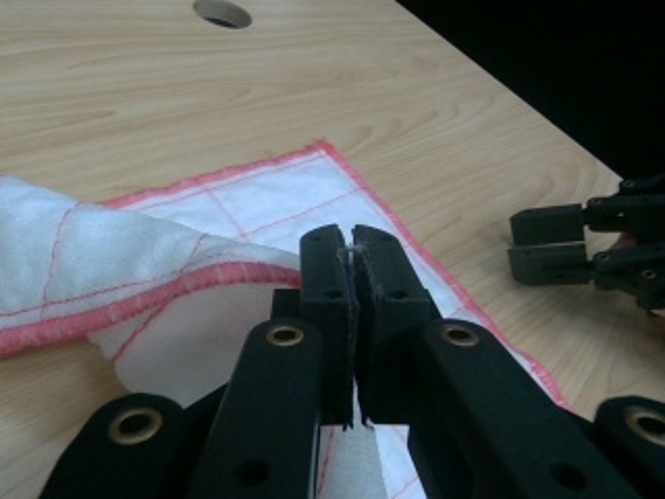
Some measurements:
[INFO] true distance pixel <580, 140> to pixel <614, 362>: 0.358 m
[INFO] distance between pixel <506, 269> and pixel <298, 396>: 0.254 m
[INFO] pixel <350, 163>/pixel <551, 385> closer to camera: pixel <551, 385>
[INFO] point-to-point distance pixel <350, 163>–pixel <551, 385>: 0.173 m
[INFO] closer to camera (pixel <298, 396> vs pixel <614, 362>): pixel <298, 396>
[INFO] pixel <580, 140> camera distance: 0.542 m
